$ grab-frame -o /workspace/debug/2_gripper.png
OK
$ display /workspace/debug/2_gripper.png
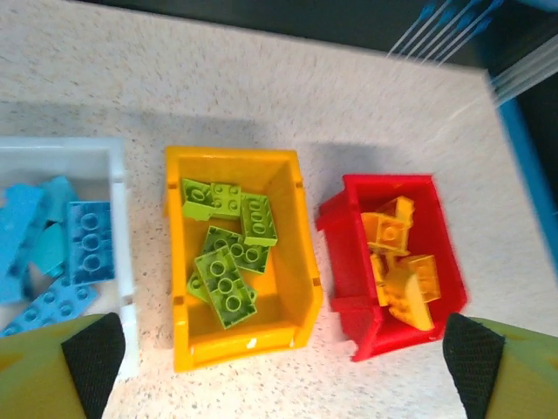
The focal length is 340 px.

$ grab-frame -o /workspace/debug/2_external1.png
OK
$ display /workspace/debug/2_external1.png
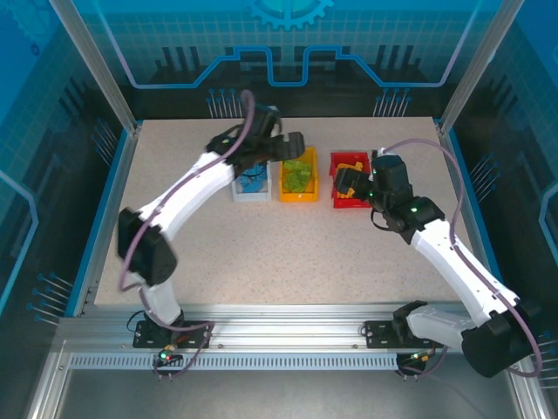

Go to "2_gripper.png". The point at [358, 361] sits thirty-three centimetres from the camera.
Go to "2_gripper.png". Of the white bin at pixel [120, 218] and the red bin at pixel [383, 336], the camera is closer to the white bin.
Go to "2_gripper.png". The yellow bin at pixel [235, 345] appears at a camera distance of twenty-eight centimetres.
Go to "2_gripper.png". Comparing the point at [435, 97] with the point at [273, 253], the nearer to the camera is the point at [273, 253].
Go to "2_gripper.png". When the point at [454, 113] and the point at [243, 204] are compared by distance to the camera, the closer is the point at [243, 204].
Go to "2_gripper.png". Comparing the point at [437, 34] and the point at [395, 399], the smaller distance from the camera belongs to the point at [395, 399].
